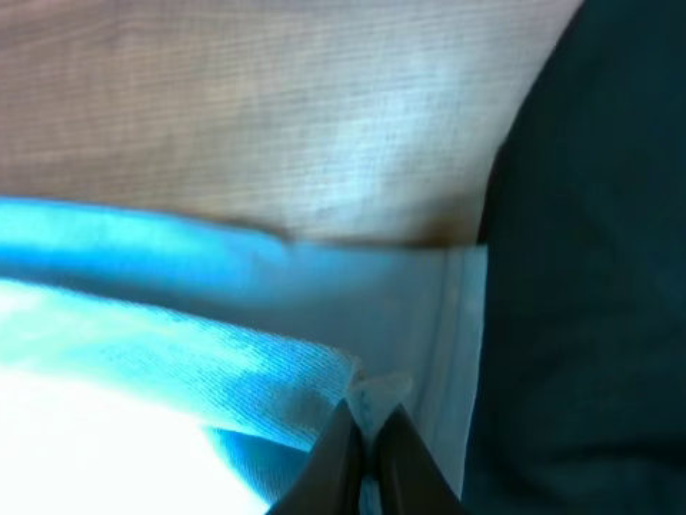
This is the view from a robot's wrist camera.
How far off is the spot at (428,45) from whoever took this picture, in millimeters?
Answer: ~191 millimeters
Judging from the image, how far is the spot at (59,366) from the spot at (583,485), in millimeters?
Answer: ~242 millimeters
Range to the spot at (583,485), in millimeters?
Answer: ~206 millimeters
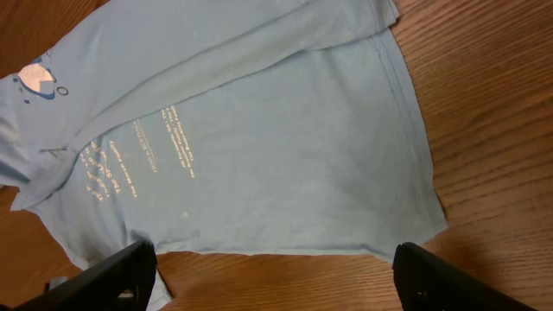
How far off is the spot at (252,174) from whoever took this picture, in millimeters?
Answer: ~308 millimeters
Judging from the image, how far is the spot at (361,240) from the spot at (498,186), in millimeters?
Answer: ~123 millimeters
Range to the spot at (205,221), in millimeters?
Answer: ~360 millimeters
